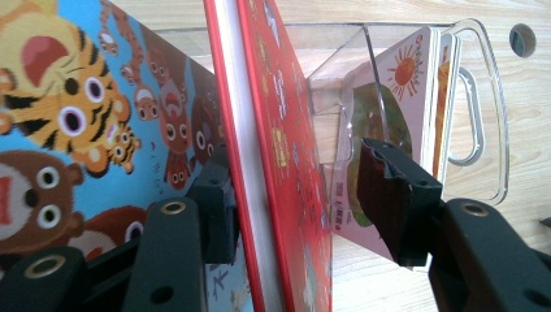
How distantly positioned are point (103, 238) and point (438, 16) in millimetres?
445

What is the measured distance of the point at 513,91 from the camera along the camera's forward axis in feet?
1.30

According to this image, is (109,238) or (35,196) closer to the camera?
(35,196)

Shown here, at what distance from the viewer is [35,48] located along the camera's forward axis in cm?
7.6

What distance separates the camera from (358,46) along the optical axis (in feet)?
0.70

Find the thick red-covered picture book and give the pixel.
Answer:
(272, 163)

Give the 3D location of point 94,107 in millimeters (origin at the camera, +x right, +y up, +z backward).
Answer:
(-61, 16, -94)

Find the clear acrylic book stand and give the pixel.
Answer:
(484, 109)

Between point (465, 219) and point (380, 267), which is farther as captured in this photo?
point (380, 267)

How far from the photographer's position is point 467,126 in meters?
0.37

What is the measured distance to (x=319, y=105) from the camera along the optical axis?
0.32m

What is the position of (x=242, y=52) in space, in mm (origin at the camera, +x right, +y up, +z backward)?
(-9, 27, -73)

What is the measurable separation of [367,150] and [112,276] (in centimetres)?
8.7

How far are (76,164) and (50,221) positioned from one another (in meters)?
0.02

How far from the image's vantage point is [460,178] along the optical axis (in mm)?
370

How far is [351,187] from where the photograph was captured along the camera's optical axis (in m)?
0.27

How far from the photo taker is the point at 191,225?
0.213 feet

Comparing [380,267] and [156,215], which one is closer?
[156,215]

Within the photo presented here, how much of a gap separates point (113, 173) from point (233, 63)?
0.06 m
